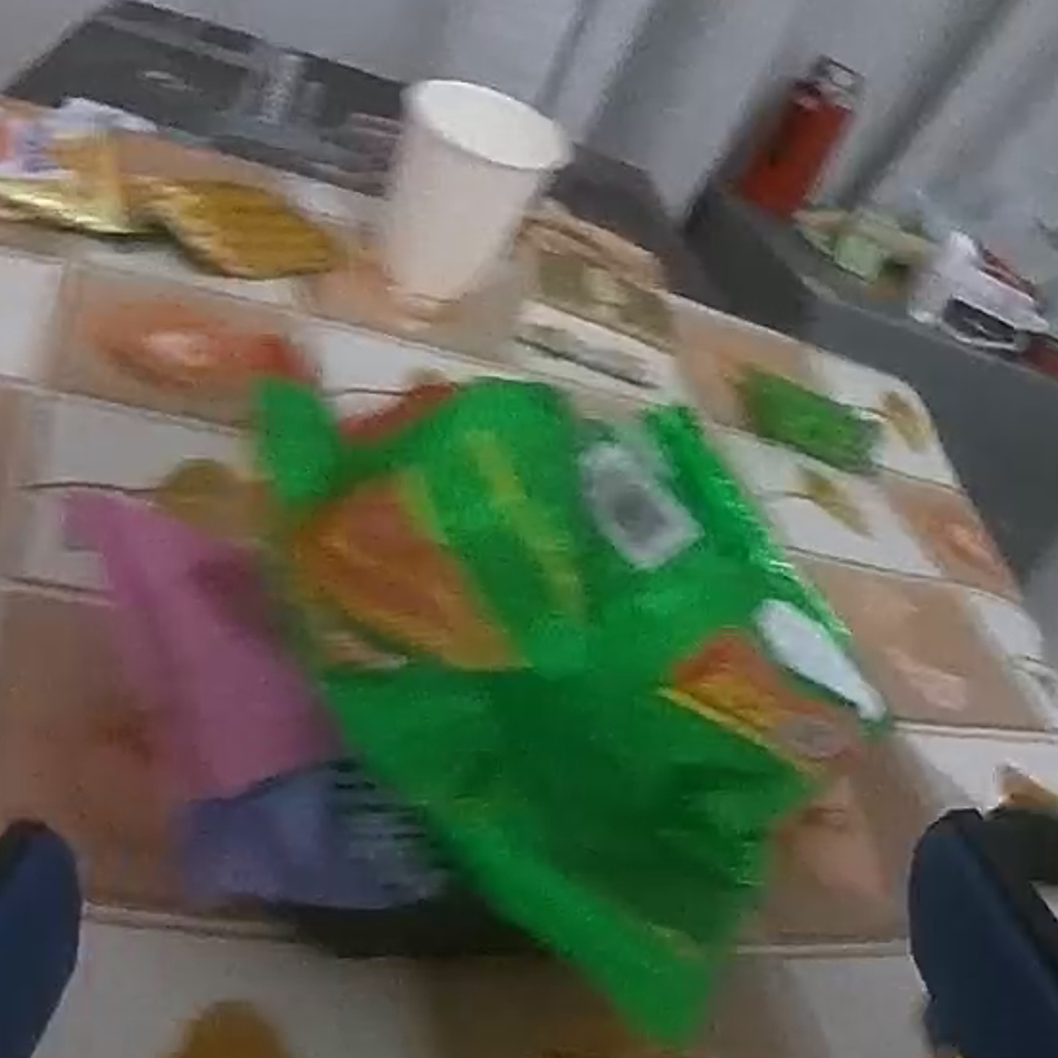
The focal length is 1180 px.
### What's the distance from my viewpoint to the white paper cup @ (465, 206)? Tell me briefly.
Roughly 512 mm.

